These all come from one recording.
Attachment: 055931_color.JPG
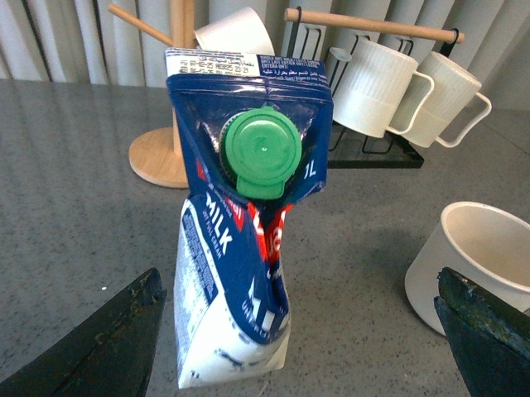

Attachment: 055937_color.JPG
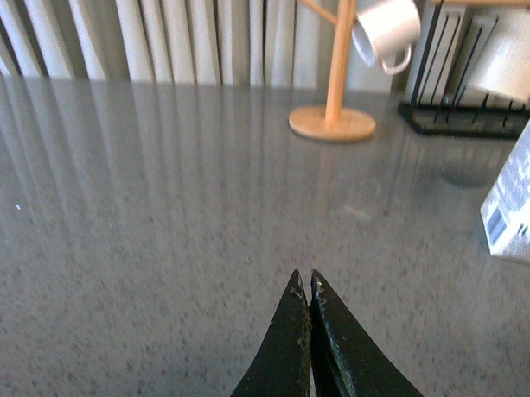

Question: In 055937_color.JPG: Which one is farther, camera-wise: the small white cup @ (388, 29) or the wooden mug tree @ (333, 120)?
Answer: the wooden mug tree

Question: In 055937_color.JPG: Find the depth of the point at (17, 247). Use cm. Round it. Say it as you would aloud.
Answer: twenty-six centimetres

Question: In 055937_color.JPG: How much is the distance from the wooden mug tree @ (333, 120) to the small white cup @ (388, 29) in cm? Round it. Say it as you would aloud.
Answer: thirteen centimetres

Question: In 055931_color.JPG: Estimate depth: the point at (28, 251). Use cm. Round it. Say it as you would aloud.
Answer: twenty-eight centimetres

